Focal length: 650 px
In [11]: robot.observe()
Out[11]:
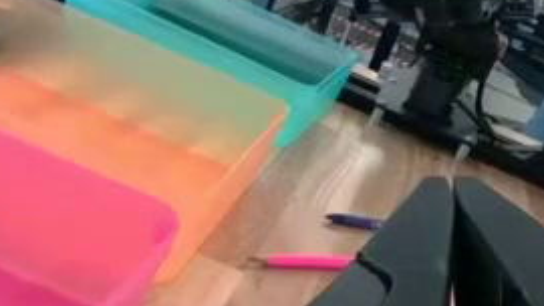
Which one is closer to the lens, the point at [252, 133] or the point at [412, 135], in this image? The nearer one is the point at [252, 133].
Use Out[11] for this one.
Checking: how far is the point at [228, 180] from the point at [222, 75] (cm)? About 13.8 cm.
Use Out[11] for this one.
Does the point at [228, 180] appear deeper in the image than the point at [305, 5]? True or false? false
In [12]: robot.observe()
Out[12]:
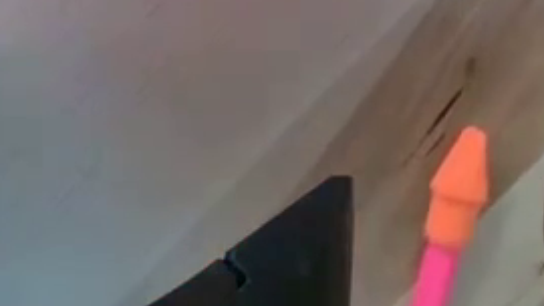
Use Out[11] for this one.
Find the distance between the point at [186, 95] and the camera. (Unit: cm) The depth is 53.5 cm.
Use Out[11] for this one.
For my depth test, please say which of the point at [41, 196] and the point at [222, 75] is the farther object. That's the point at [222, 75].
